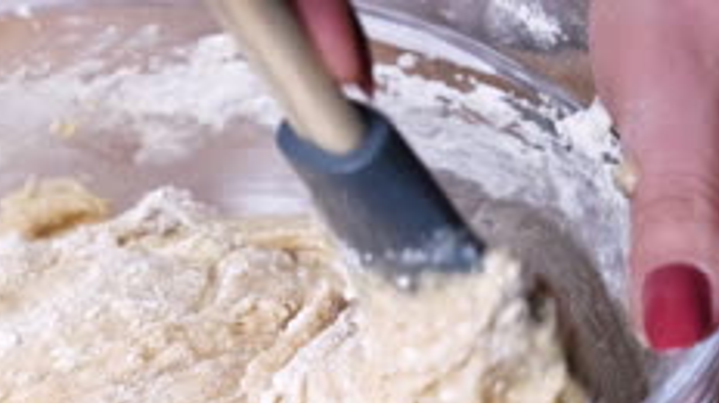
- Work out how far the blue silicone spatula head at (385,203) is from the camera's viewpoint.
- 19.1 in
